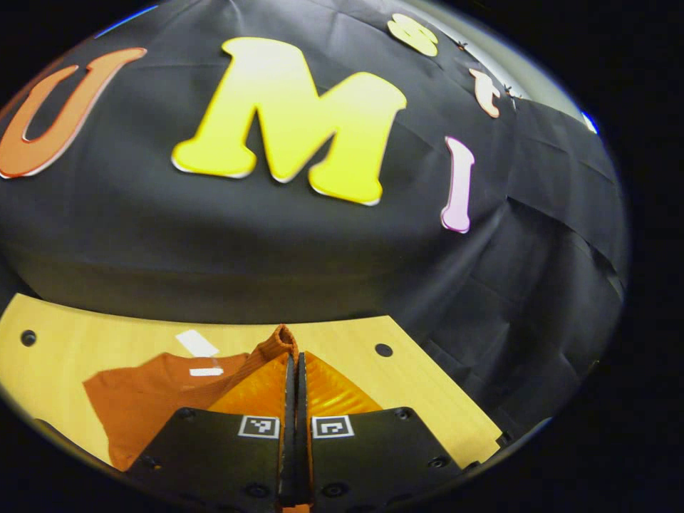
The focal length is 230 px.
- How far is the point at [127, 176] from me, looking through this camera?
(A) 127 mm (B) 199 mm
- (B) 199 mm
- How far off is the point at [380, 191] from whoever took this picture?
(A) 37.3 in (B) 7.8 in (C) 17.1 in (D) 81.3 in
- (C) 17.1 in
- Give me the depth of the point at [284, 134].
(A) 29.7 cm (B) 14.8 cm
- (A) 29.7 cm
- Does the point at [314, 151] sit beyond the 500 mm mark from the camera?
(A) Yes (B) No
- (B) No
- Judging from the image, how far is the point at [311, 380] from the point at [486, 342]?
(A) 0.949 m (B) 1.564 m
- (A) 0.949 m
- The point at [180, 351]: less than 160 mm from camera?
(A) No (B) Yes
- (A) No
